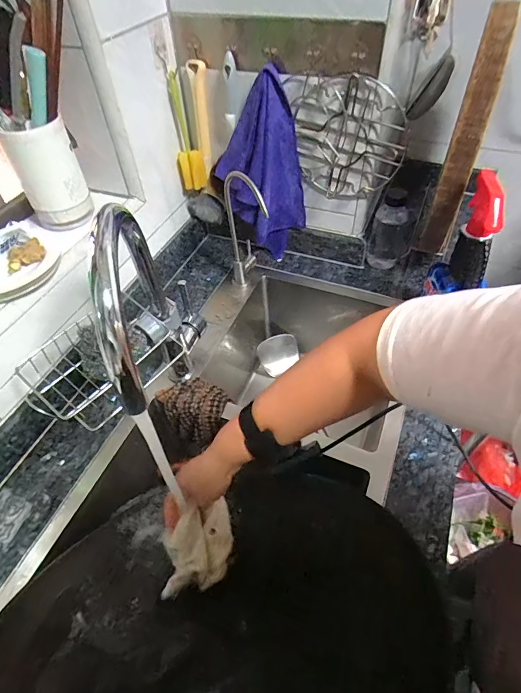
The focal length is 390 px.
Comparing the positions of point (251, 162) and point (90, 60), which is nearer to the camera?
point (90, 60)

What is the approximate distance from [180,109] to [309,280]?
0.416 meters

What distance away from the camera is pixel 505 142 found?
824 millimetres

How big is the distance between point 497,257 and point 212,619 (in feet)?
4.513

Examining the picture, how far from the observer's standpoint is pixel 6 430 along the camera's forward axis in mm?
567

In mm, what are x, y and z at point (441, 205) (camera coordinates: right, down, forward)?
(280, -219, 607)

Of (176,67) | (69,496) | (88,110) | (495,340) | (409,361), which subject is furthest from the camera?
(176,67)

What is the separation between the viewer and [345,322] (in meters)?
1.100

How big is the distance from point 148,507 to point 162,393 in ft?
0.582

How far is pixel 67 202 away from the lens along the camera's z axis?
0.613 metres

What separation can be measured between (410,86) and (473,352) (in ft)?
3.744

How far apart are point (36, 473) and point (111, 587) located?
0.196 m

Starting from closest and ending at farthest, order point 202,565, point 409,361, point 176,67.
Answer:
1. point 409,361
2. point 202,565
3. point 176,67

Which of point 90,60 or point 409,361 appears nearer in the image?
point 409,361

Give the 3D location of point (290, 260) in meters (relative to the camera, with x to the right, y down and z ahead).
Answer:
(0.067, -0.193, 0.879)

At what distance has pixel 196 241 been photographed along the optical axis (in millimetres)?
928

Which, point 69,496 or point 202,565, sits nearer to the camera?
point 202,565

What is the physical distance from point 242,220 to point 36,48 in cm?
43.2

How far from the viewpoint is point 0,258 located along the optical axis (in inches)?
21.42

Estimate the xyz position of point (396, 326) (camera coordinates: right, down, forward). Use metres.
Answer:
(0.112, -0.017, 0.325)

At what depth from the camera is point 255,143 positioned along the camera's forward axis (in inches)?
28.60

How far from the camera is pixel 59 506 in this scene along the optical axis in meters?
0.551

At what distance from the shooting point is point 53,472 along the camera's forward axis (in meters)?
0.580
